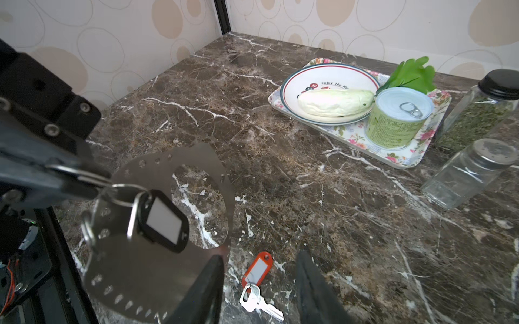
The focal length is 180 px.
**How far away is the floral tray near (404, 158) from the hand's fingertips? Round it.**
31 cm from the fingertips.

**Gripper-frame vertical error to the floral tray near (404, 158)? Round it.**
Shift 4 cm down.

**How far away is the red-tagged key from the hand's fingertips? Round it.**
16 cm from the fingertips.

